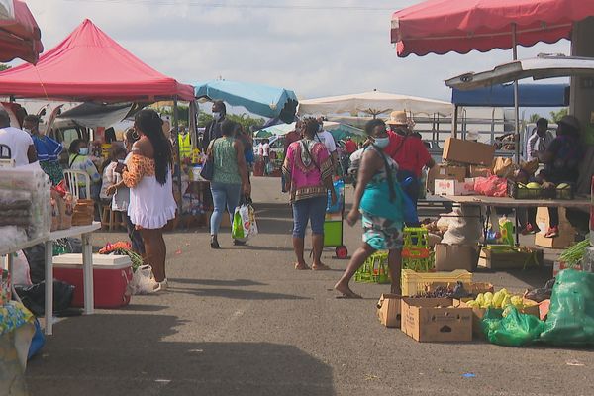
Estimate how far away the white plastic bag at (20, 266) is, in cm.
834.4
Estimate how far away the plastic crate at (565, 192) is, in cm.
1107.8
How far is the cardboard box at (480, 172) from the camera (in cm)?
1282.0
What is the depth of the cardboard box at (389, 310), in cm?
835.9
